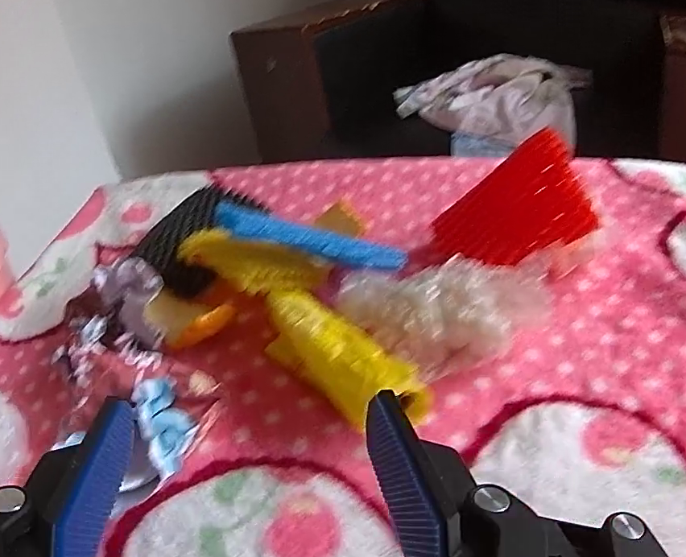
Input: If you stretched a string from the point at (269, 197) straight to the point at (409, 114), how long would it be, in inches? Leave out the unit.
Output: 20.6
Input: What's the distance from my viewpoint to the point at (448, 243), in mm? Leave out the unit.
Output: 272
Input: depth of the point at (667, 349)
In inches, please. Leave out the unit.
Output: 8.4
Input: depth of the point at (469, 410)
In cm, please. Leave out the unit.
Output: 21.1
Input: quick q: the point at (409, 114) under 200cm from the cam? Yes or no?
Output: Yes.
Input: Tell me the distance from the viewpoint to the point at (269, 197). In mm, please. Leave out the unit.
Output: 374
